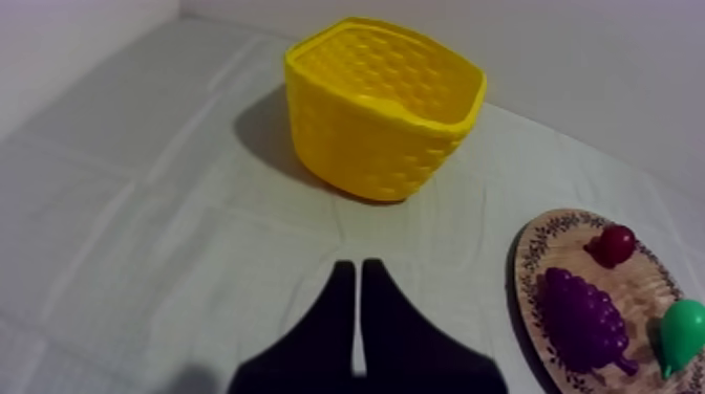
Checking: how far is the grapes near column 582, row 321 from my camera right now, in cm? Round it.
It's 31cm away.
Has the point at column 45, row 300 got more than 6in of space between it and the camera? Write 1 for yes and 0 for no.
1
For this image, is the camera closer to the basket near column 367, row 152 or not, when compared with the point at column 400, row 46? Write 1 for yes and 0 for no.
1
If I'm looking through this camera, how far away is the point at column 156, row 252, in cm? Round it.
30cm.
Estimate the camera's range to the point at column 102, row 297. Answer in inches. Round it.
10in, roughly.
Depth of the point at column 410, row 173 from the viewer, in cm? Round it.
Estimated at 38cm.
